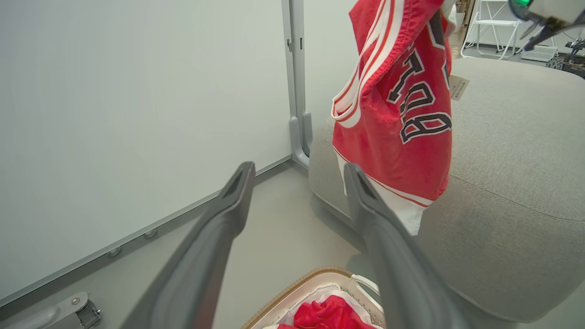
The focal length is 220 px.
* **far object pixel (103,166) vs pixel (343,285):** pixel (103,166)
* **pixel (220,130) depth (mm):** 699
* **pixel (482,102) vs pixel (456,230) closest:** pixel (456,230)
